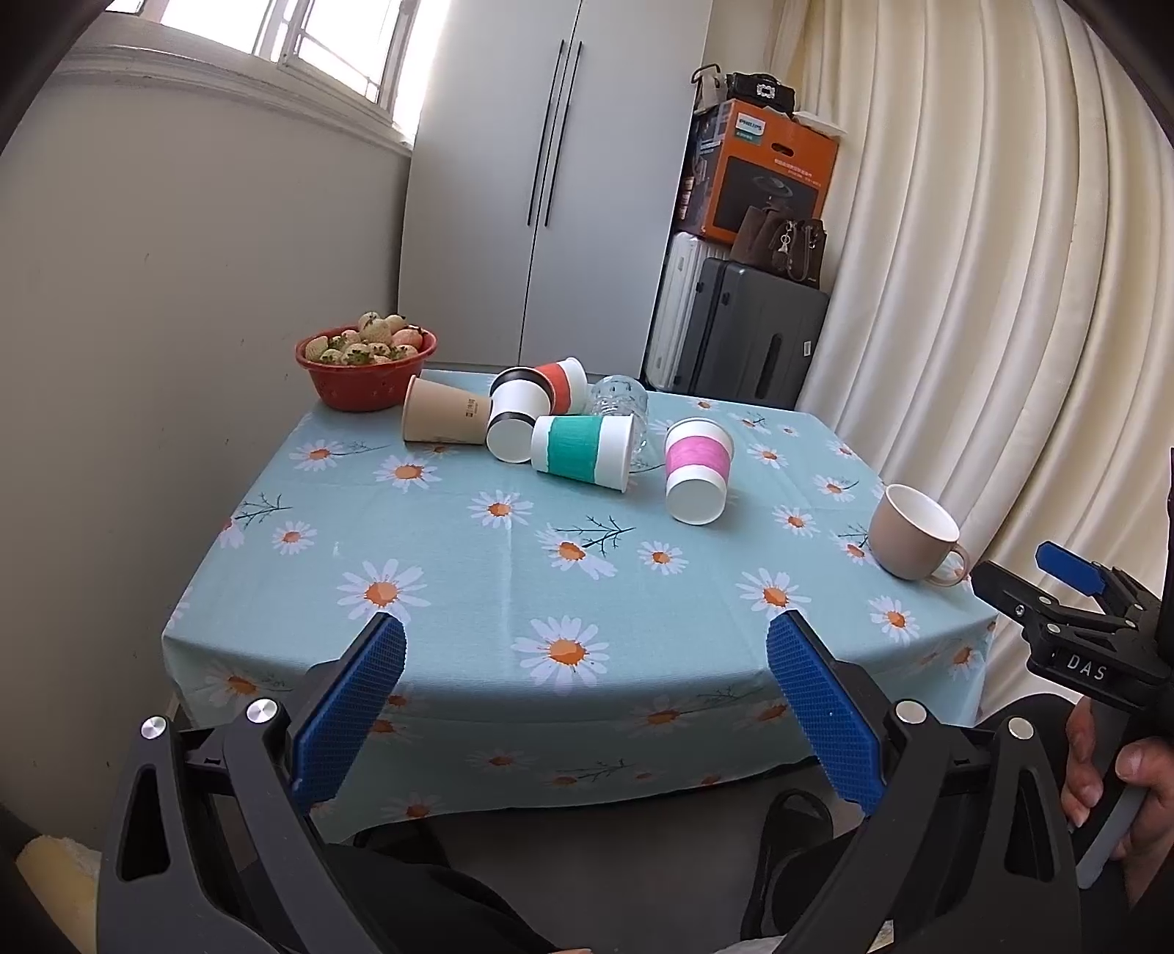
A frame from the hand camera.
Prompt: If someone looks at this photo as it is, which side, right or left, should they search for the beige mug located at (x=915, y=534)? Answer in JSON.
Response: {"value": "right"}

Prompt: From the camera's viewpoint, should the beige mug located at (x=915, y=534) be moved right or left to close the sideways gap to the brown cup located at (x=438, y=412)? Answer in JSON.
Response: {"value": "left"}

